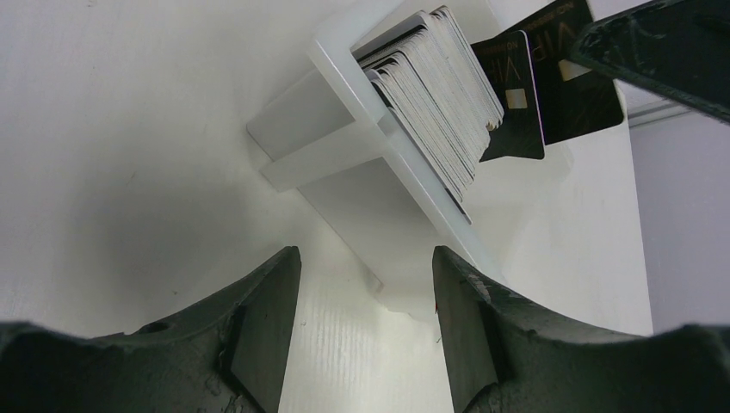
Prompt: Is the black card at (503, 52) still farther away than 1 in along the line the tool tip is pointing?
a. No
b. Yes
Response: b

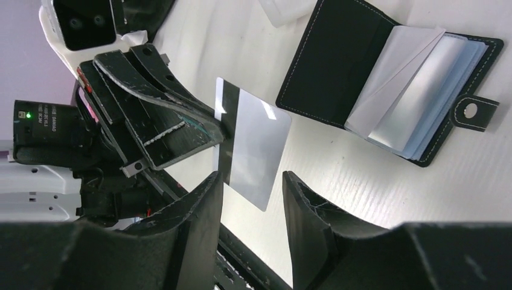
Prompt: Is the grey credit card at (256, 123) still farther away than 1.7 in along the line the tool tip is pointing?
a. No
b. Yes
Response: a

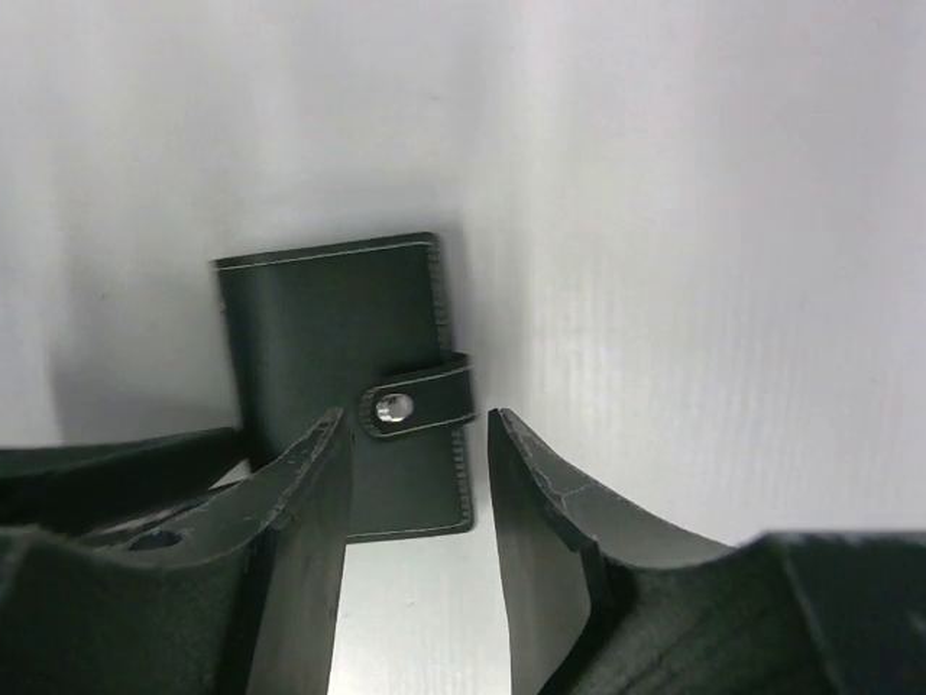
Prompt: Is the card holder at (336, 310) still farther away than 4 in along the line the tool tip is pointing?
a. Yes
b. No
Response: b

